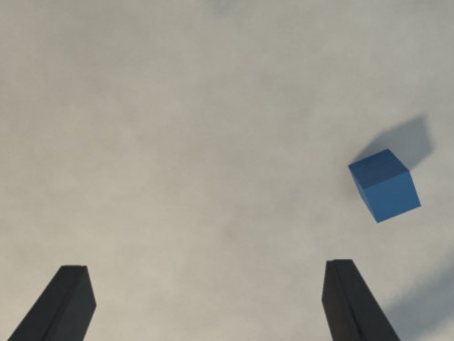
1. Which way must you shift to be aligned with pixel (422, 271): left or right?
right
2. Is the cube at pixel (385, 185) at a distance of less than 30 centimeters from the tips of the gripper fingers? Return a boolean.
true
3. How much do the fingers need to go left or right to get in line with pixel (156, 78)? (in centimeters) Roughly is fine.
4 centimeters to the left
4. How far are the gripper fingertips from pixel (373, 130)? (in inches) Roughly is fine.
7 inches
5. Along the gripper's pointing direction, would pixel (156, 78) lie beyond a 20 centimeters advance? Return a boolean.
false
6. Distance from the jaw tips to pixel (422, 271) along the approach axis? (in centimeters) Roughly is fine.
12 centimeters
